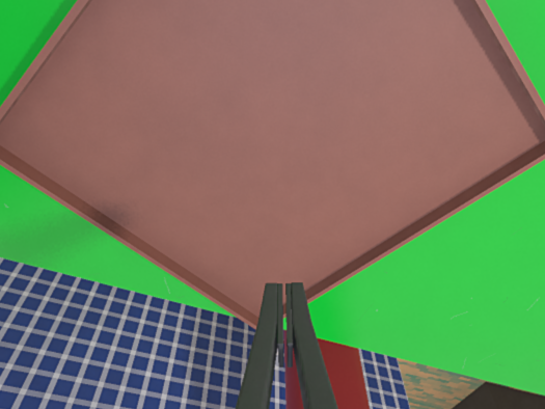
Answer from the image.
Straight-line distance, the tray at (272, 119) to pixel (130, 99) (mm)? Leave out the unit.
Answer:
72
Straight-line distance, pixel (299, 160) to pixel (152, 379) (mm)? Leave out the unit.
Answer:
526
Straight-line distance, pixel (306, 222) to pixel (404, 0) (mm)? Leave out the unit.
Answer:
129
